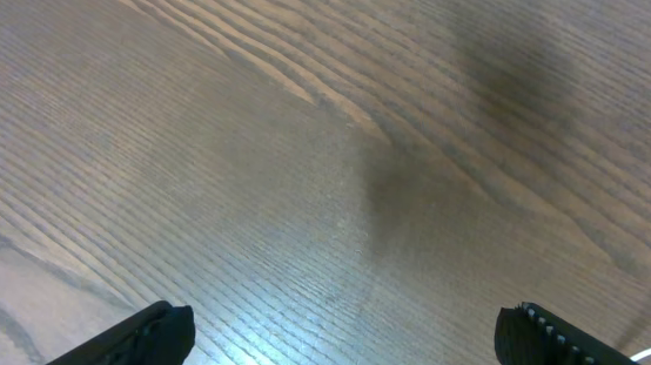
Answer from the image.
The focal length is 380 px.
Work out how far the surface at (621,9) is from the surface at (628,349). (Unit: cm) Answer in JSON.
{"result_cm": 23.1}

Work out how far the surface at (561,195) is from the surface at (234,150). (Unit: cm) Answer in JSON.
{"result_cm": 22.4}

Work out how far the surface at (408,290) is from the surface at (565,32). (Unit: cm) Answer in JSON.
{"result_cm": 21.3}

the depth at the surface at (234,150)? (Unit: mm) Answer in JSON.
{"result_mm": 273}

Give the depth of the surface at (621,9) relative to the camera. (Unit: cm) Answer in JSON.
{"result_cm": 26.0}

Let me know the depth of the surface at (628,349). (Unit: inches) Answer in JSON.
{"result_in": 8.8}

